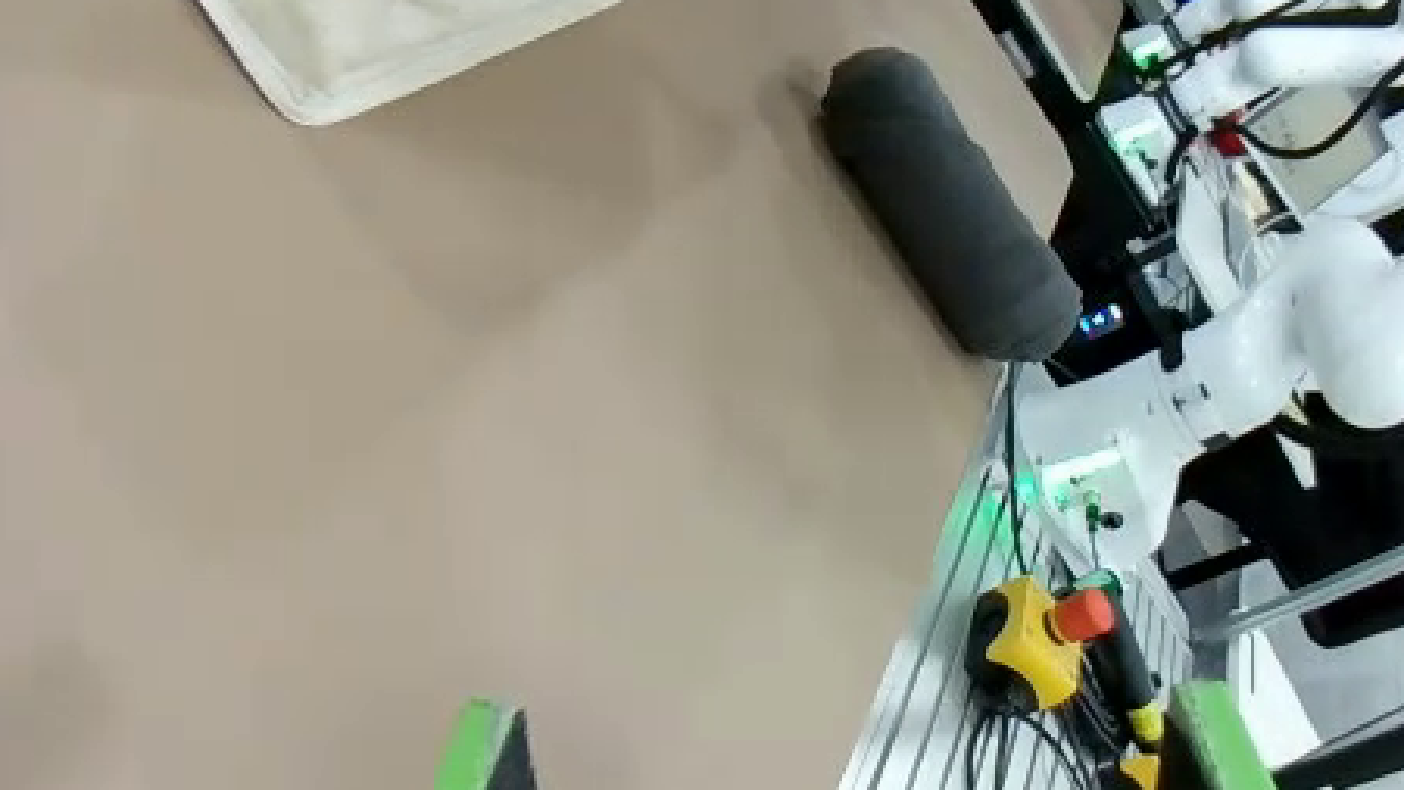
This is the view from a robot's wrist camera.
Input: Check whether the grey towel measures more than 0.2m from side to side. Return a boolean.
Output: False
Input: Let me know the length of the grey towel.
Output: Estimated 0.218m.
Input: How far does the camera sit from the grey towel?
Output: Roughly 0.647m.
